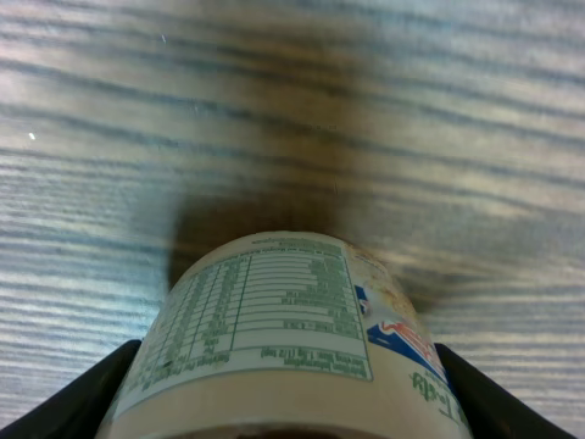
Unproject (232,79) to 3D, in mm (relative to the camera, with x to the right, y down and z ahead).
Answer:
(-13, -30, 86)

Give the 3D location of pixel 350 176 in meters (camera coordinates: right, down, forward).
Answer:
(0.014, -0.010, 0.094)

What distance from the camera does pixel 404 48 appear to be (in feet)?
0.27

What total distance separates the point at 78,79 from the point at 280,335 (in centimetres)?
7.0

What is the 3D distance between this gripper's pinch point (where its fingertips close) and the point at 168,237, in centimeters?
4.3

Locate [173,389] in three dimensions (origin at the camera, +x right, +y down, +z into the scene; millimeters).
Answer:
(-19, 27, 63)

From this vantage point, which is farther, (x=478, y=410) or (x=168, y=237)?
(x=168, y=237)

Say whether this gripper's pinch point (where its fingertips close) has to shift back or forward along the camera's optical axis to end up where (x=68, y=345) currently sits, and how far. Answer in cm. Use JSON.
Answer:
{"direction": "forward", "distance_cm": 1.9}

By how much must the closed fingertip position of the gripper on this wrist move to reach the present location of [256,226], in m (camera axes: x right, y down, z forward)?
(-0.009, -0.033, 0.004)

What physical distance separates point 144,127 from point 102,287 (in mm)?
46

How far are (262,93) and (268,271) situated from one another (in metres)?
0.04

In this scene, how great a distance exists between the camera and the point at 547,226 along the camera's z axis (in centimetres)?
9.9

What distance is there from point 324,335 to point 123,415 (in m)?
0.04

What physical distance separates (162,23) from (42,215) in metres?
0.06

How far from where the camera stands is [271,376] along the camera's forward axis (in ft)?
0.20

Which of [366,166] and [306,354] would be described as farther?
[366,166]

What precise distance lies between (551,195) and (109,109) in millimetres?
106

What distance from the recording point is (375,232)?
99 mm

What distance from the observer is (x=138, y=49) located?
8.3 centimetres

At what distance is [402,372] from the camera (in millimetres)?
67

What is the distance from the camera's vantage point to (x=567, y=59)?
84mm

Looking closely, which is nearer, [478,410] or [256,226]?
[478,410]

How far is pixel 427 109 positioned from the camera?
8.8 cm

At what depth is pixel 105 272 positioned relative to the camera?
0.10 metres

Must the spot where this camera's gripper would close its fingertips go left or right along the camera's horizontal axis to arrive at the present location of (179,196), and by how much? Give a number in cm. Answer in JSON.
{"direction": "left", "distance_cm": 2.7}
